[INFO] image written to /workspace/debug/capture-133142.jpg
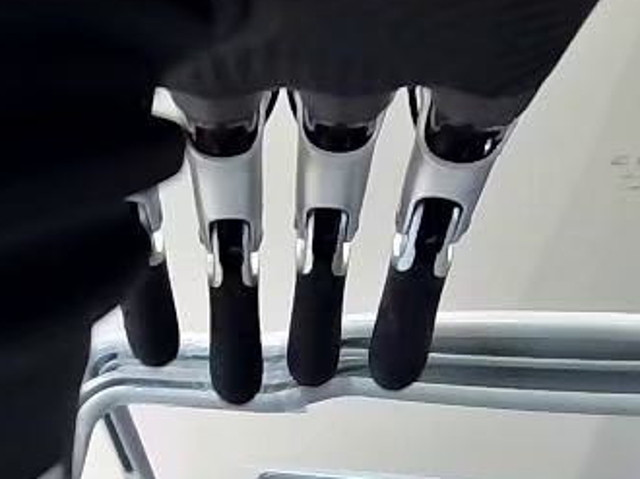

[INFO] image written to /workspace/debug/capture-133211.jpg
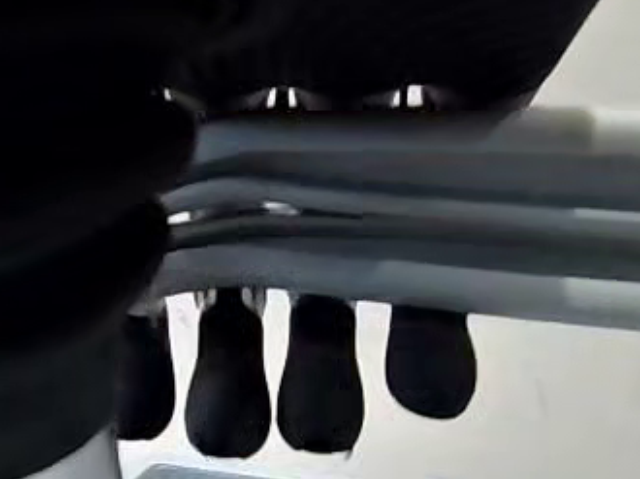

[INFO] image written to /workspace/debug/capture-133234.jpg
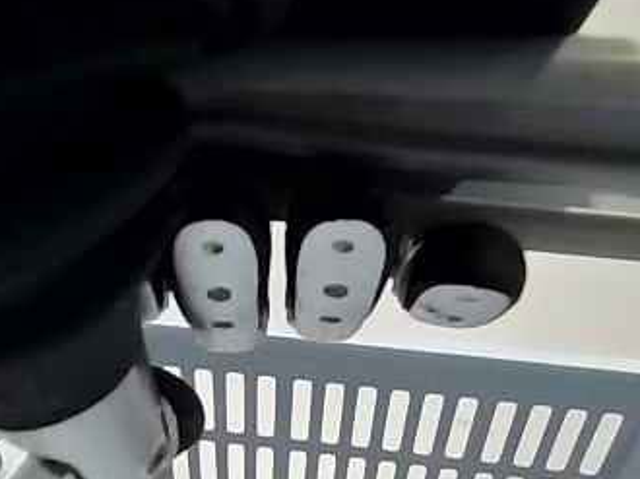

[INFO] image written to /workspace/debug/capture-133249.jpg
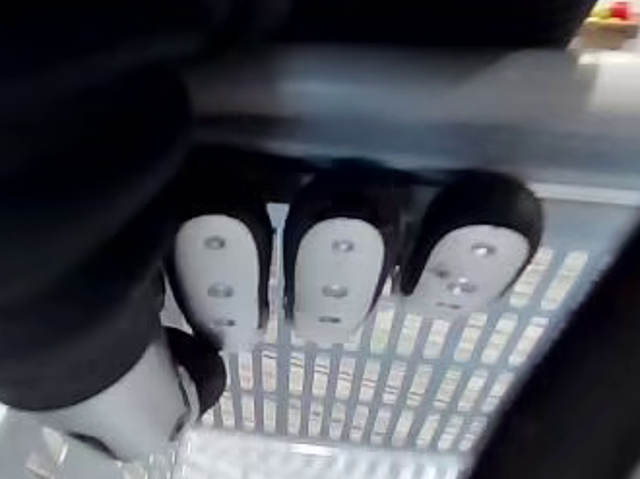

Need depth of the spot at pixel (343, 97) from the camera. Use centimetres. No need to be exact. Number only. 8
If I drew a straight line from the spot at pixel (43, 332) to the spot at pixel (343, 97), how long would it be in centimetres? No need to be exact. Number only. 5
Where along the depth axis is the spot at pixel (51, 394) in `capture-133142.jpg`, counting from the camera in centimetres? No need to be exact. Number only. 6
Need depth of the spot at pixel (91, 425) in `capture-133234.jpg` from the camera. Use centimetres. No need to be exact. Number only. 8
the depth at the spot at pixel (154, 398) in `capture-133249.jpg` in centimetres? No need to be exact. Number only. 9
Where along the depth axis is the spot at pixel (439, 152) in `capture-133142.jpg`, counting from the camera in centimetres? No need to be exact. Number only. 13
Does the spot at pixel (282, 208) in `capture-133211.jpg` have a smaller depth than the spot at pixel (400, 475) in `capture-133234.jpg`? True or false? True
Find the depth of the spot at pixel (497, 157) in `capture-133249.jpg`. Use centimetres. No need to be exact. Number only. 8
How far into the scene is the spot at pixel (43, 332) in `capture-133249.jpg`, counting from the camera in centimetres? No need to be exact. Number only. 6
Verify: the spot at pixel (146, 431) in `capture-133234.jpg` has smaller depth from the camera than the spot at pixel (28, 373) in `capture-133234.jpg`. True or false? False
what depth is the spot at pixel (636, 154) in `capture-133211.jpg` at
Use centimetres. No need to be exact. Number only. 8
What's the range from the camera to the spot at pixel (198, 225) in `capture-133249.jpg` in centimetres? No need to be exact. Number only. 8
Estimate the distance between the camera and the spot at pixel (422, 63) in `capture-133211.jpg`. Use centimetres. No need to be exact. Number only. 8
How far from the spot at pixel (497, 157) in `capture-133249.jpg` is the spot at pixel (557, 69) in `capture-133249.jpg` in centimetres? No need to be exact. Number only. 1
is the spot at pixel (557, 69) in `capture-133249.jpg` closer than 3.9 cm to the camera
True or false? False
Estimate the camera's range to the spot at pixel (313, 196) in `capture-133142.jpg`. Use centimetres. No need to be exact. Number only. 15
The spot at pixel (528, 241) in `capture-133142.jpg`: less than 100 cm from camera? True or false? True
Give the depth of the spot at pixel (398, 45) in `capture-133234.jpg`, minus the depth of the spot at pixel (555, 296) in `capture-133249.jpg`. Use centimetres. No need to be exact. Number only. -19
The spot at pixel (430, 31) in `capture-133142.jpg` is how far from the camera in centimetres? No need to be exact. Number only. 8
